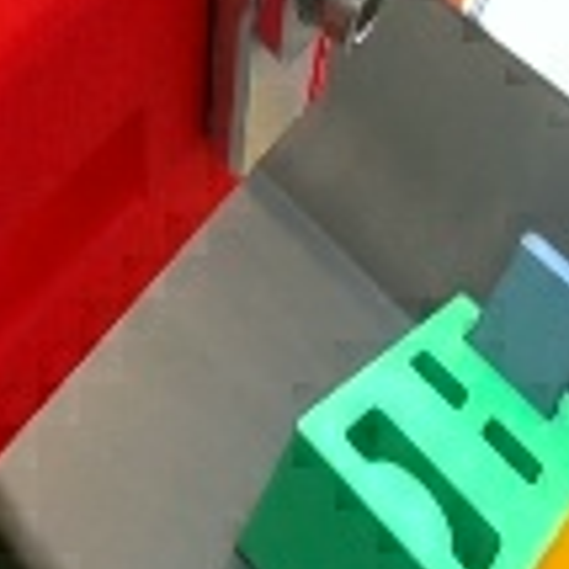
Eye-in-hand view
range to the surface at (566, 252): 55.8 cm
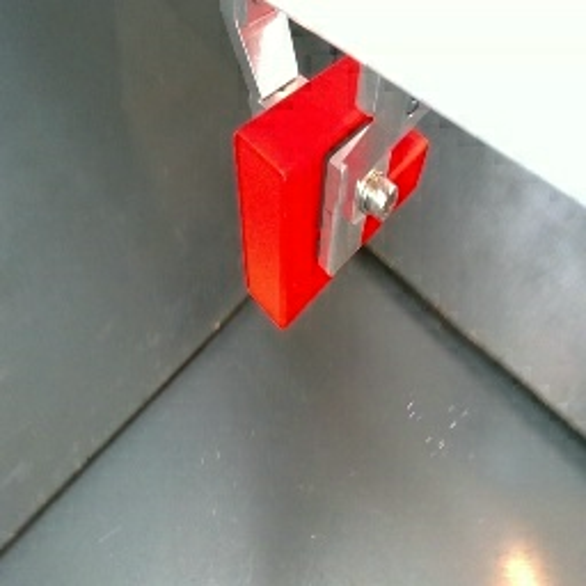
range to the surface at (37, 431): 17.1 cm
